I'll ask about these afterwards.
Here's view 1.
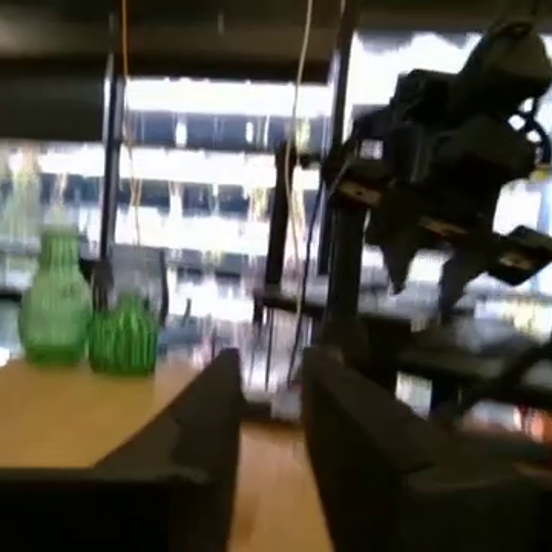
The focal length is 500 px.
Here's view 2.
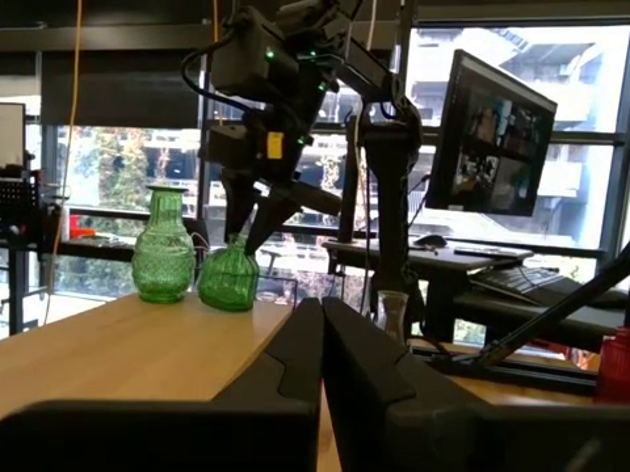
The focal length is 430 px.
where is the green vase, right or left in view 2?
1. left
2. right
1. left

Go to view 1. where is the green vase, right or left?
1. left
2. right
1. left

